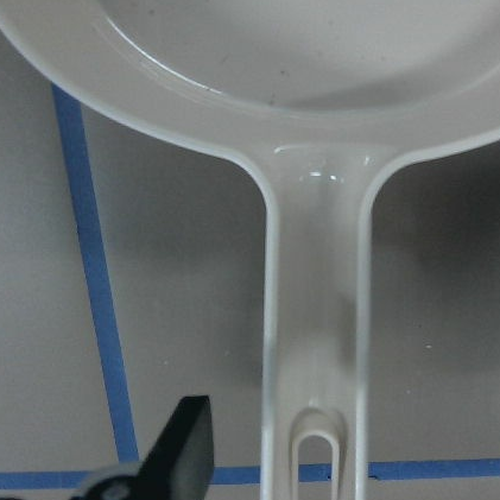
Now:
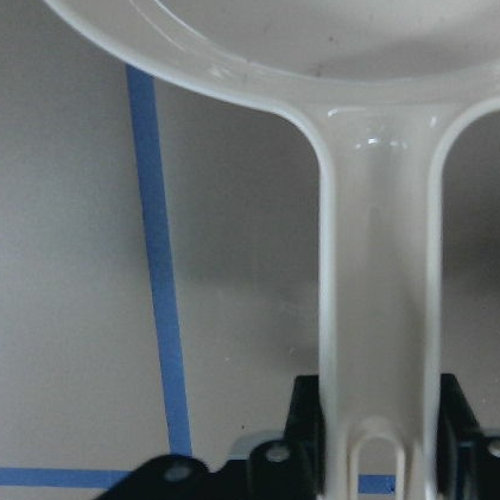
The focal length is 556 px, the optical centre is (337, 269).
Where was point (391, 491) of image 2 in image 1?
[328, 478]
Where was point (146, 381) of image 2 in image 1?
[90, 387]
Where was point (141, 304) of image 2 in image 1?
[81, 314]
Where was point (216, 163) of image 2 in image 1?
[146, 179]
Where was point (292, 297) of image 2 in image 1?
[225, 303]
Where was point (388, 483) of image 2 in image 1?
[326, 472]
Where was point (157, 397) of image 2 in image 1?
[101, 401]
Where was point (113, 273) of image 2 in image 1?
[52, 286]
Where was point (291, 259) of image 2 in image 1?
[222, 267]
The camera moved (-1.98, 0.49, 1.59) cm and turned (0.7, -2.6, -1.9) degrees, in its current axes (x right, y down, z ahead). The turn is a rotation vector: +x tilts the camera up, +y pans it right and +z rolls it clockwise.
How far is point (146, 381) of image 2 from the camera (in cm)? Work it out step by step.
In image 1: (90, 387)
Lens distortion: small
Corrected for the turn = (90, 387) rotated by (-0.7, 2.6, 1.9) degrees = (115, 384)
Shift in x = 115 - 146 = -31 px
Pixels from centre = 115 - 337 = -222 px
Depth = (focal length * move right - pixels from centre * move ahead) / shift = (556 * (-1.98) - (-222) * 1.59) / (-31) = (-1100.88 - (-352.98)) / (-31) = -747.9 / (-31) = 24.1 cm
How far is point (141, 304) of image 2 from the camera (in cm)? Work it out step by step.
In image 1: (81, 314)
Lens distortion: small
Corrected for the turn = (81, 314) rotated by (-0.7, 2.6, 1.9) degrees = (109, 312)
Shift in x = 109 - 141 = -32 px
Pixels from centre = 109 - 337 = -228 px
Depth = (focal length * move right - pixels from centre * move ahead) / shift = (556 * (-1.98) - (-228) * 1.59) / (-32) = (-1100.88 - (-362.52)) / (-32) = -738.36 / (-32) = 23.1 cm
